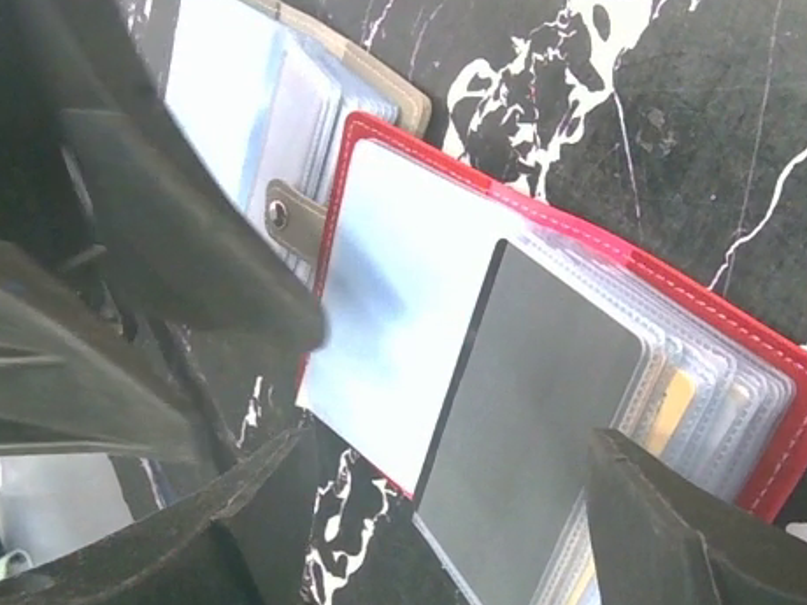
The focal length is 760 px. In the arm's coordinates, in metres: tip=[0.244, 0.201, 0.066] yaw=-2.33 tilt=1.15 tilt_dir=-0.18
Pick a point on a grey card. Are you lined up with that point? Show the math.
Grey card: at (530, 435)
Where the gripper would land, going straight down: (561, 430)
Error right in the picture ≈ -0.011 m
Error up in the picture ≈ -0.002 m
Picture right, in the arm's axes = (cos(yaw), sin(yaw)) = (cos(-2.33), sin(-2.33)) = (-0.688, -0.725)
Picture up, in the arm's axes = (-sin(yaw), cos(yaw)) = (0.725, -0.688)
Move = error right · picture right + error up · picture up = -0.011 · (-0.688, -0.725) + (-0.002) · (0.725, -0.688) = (0.006, 0.009) m
Target = tip + move = (0.244, 0.201) + (0.006, 0.009) = (0.250, 0.210) m
Length of the move = √(0.006² + 0.009²) = 0.011 m
Lined up (within 0.02 m)? 0.011 < 0.02, so yes
